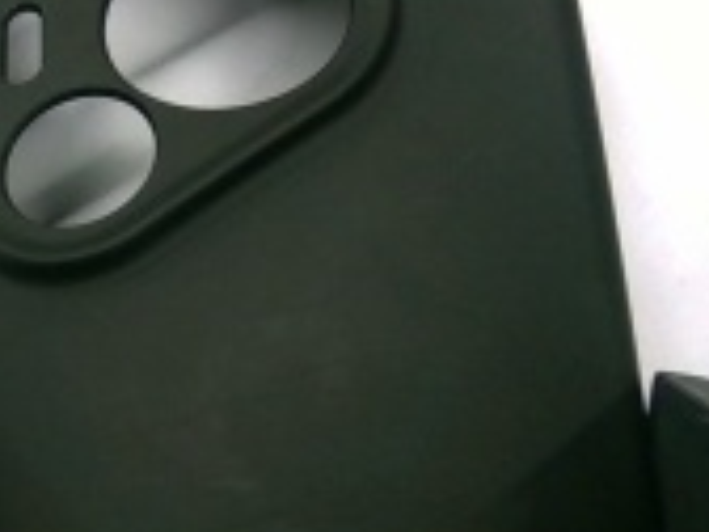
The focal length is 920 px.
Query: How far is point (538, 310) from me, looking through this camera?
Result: About 3.6 inches from the camera.
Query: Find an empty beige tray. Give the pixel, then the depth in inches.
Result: I can't tell, because I don't see any empty beige tray.
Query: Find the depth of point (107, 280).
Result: 3.4 inches.
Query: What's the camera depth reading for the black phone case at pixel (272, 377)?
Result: 3.4 inches from the camera.
